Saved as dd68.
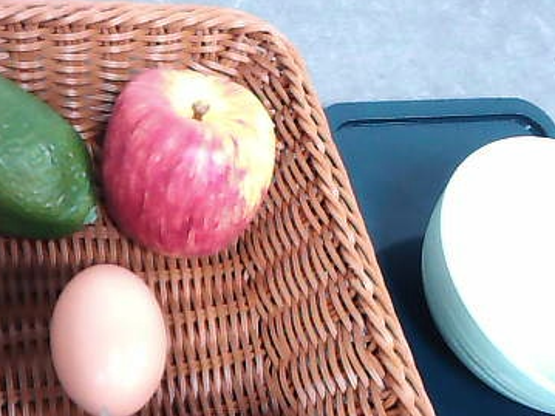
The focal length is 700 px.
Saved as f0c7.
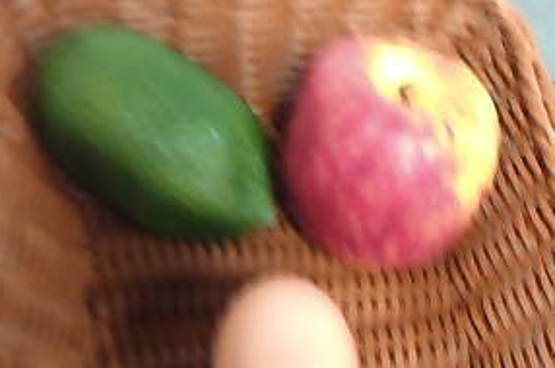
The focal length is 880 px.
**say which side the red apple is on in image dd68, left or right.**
left

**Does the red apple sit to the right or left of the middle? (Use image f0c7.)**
right

